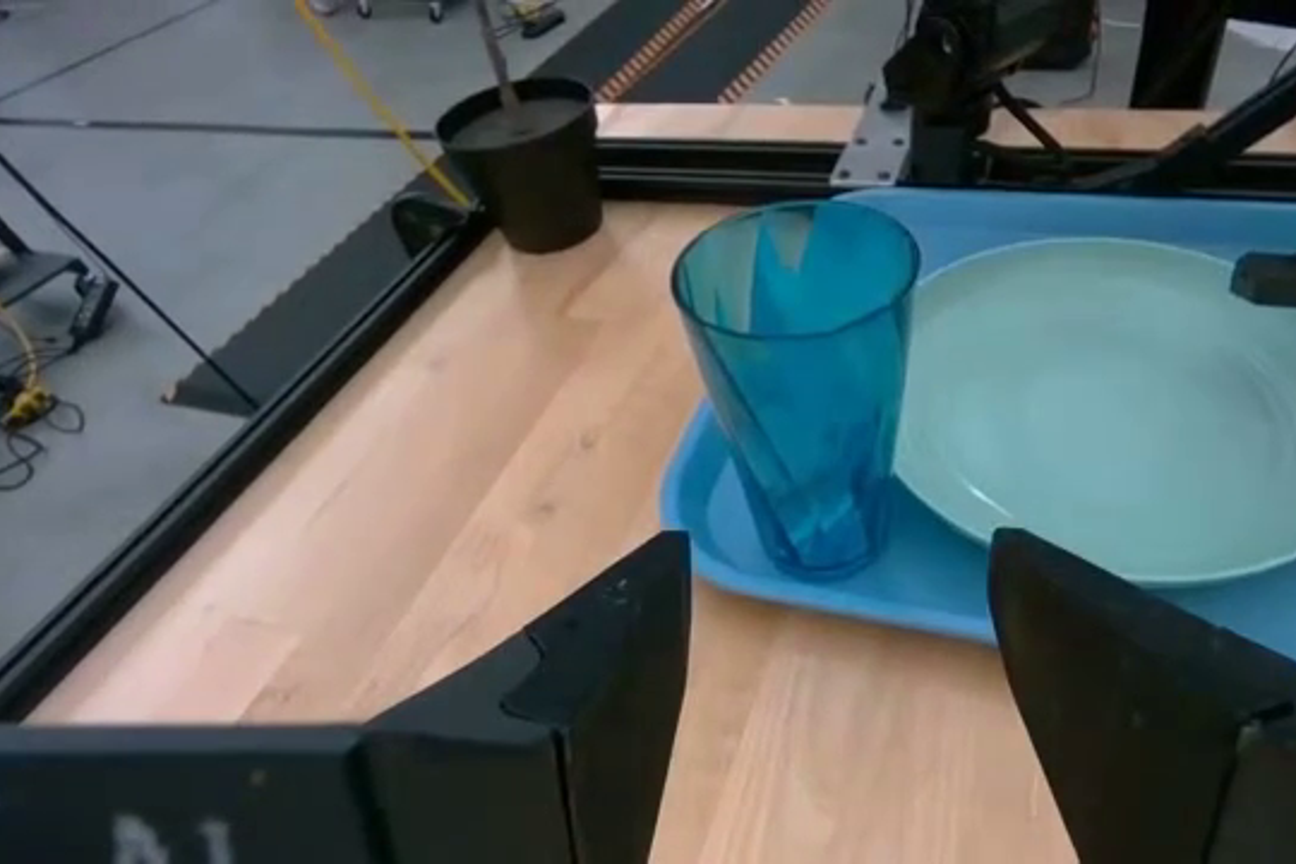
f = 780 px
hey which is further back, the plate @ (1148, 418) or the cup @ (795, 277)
The plate
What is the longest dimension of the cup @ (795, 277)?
Approximately 15.3 centimetres
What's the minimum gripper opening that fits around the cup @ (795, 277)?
Approximately 8.0 centimetres
